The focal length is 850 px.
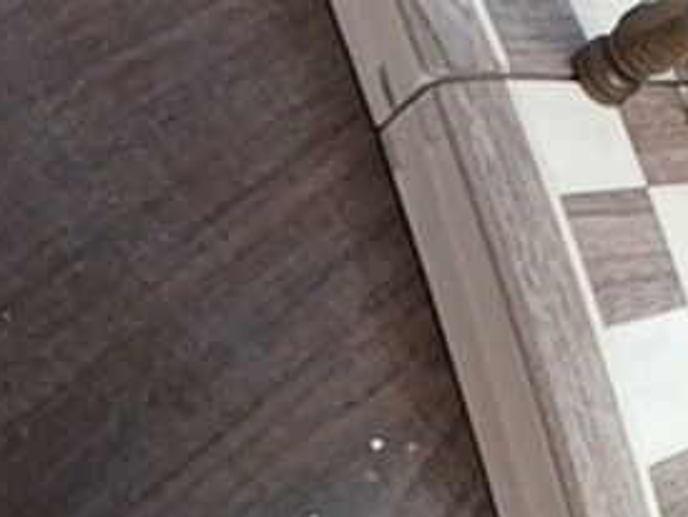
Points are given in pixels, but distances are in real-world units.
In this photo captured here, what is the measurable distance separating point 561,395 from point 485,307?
0.023m

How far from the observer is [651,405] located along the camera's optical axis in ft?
0.547

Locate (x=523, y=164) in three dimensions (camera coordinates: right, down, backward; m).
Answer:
(0.037, -0.020, -0.173)

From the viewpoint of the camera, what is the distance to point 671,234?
0.188 metres

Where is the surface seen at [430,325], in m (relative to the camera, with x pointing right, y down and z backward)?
(0.018, 0.014, -0.179)

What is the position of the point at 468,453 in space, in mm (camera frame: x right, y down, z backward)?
(26, 41, -173)

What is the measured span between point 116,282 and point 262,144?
45 mm

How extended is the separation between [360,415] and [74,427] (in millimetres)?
56

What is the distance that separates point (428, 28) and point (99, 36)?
0.224 ft

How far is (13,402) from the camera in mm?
134

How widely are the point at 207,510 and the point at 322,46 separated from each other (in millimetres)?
108

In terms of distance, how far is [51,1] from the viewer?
6.49 inches

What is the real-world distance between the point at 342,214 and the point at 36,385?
0.074 meters

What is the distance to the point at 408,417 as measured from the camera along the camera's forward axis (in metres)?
0.169

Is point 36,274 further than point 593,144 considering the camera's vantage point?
No

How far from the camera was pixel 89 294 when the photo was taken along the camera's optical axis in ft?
0.483

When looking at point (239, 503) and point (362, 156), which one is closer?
point (239, 503)

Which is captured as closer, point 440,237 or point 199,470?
point 199,470

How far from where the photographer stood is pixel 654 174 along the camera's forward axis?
0.634ft

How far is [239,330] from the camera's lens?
159 millimetres

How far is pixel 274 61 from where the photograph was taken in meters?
0.185
